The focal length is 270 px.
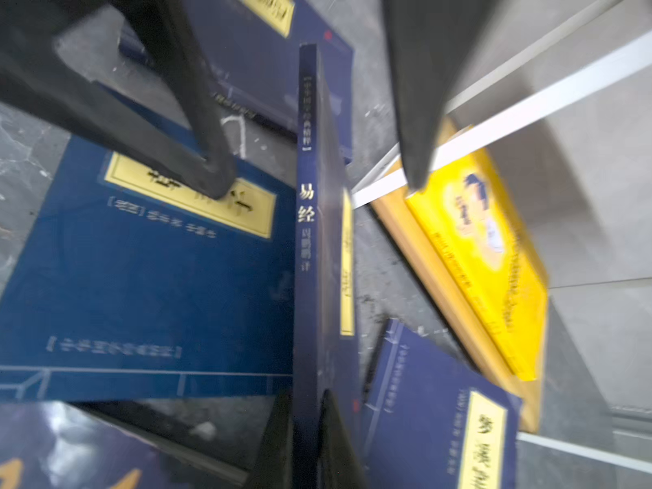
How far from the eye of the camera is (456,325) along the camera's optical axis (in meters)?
0.26

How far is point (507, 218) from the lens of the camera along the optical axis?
33.2cm

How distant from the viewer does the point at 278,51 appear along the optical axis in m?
0.23

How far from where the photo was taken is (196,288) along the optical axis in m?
0.14

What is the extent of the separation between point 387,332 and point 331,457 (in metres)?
0.17

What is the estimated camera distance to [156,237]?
5.27 inches

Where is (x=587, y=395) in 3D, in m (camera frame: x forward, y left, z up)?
(0.532, -0.472, -0.255)

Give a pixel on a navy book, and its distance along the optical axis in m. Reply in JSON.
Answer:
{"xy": [306, 212], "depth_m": 0.095}

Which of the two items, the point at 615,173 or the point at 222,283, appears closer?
the point at 222,283

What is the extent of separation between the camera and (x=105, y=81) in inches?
5.97

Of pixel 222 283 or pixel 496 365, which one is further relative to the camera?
pixel 496 365

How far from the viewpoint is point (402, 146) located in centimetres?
6.5

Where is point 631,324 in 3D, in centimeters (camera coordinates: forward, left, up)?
(51.2, -52.4, -12.9)

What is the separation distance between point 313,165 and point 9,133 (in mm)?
150

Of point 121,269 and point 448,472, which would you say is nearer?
point 121,269

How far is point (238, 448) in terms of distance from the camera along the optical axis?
150 millimetres

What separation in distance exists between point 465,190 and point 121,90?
295mm
